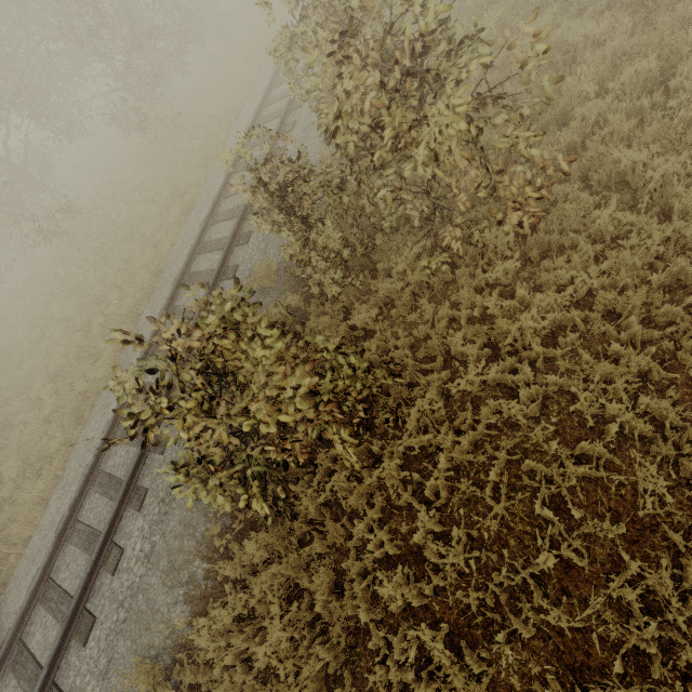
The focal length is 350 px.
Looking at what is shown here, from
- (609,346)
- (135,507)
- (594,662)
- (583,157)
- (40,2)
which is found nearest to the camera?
(594,662)

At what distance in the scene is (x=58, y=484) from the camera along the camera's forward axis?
8539 mm

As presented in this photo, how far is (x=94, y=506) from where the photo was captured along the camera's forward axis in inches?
284

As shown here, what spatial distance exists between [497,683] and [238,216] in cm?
987

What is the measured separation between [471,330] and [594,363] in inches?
62.2

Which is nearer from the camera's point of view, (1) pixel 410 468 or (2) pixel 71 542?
(1) pixel 410 468

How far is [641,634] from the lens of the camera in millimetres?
3105

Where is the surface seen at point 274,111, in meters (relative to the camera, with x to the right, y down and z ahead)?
(-2.35, -7.64, 11.29)

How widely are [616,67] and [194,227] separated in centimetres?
1094

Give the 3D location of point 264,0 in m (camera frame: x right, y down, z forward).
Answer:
(-1.40, -5.93, 5.94)

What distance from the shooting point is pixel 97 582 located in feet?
20.5

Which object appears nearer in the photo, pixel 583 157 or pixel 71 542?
pixel 583 157

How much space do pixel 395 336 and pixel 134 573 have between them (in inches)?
242

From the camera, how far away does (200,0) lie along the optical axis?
64.5 ft

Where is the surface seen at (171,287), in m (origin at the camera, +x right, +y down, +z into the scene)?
(-4.89, -1.65, 9.70)

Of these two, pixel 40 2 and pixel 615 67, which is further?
pixel 40 2

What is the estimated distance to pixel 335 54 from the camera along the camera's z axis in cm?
464

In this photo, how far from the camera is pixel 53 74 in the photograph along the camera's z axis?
14.4 metres

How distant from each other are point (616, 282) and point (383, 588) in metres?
5.07

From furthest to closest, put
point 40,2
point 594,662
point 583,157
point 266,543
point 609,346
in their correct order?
point 40,2, point 583,157, point 266,543, point 609,346, point 594,662

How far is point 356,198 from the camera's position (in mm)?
6289

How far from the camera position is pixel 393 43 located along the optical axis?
5070mm

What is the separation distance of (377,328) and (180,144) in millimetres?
15726
